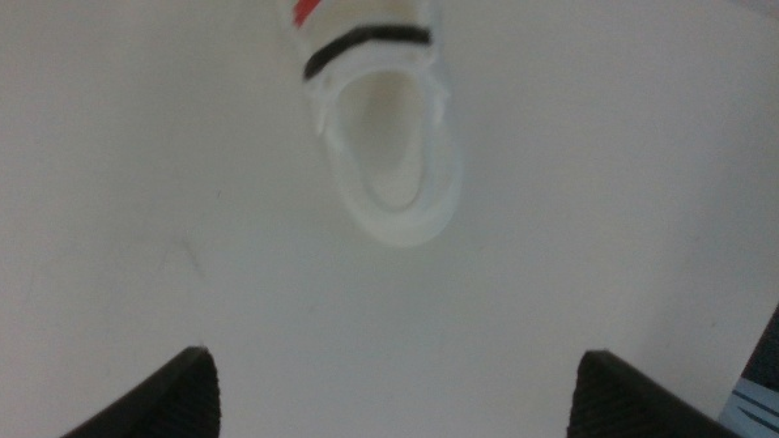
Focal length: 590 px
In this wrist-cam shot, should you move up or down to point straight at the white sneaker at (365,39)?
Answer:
up
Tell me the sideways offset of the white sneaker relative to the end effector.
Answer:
left 0.5 centimeters
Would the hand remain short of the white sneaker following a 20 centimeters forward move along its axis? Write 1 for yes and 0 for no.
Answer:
0
